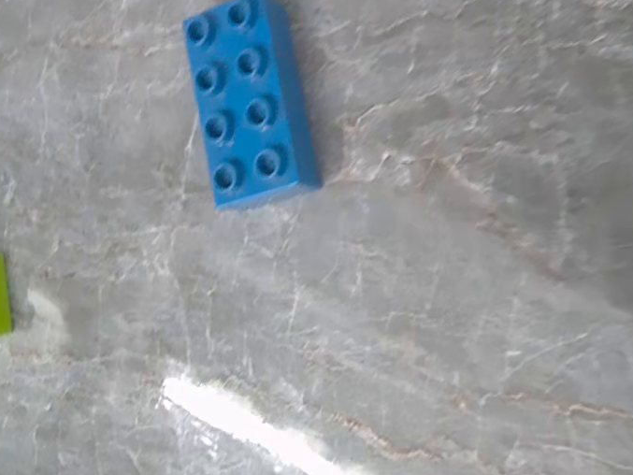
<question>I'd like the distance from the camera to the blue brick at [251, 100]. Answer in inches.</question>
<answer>The depth is 8.1 inches.</answer>
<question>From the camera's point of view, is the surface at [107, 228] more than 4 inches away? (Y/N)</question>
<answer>Y</answer>
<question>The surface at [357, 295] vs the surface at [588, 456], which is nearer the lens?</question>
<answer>The closer one is the surface at [588, 456].</answer>
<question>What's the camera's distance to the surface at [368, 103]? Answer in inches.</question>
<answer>Depth: 8.4 inches.</answer>
